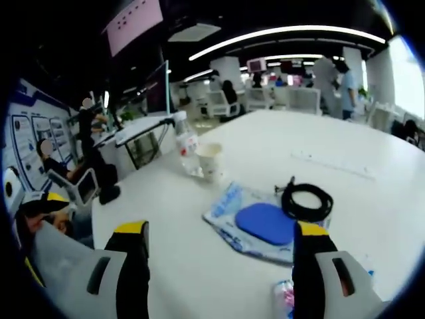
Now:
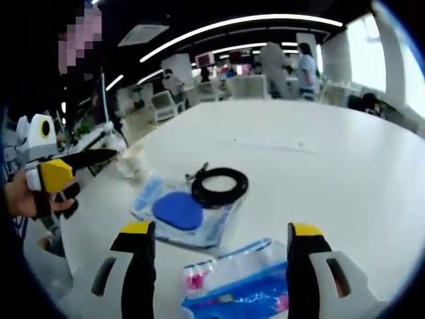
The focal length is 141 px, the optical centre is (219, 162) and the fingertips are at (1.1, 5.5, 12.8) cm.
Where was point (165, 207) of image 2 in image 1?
[252, 218]
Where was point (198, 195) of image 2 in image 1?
[287, 210]
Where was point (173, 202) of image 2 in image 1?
[261, 214]
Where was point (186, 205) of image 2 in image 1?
[276, 219]
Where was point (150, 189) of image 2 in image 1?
[231, 196]
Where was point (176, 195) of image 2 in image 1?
[264, 206]
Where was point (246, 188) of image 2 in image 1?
[330, 208]
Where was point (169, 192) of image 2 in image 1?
[255, 202]
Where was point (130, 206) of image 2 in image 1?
[204, 211]
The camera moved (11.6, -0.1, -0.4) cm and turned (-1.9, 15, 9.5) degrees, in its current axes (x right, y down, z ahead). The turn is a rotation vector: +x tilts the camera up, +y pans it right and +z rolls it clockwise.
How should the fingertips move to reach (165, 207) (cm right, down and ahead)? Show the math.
Match in image 1: (252, 218)
Lens distortion: too large to triangulate
Estimated depth ≈ 24.4 cm
Right of the camera ≈ -10.1 cm
Down from the camera ≈ 8.6 cm
Offset = (right, down, depth) − fingertips = (-10.1, 8.6, 24.4) − (1.1, 5.5, 12.8) = (-11.2, 3.1, 11.6) cm
Between the fingers? no
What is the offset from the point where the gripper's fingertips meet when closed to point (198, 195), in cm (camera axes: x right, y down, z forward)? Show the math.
Match in image 1: (287, 210)
Lens distortion: too large to triangulate
Estimated depth ≈ 25.3 cm
Right of the camera ≈ -3.8 cm
Down from the camera ≈ 6.1 cm
Offset = (right, down, depth) − fingertips = (-3.8, 6.1, 25.3) − (1.1, 5.5, 12.8) = (-4.9, 0.6, 12.5) cm
Between the fingers? no
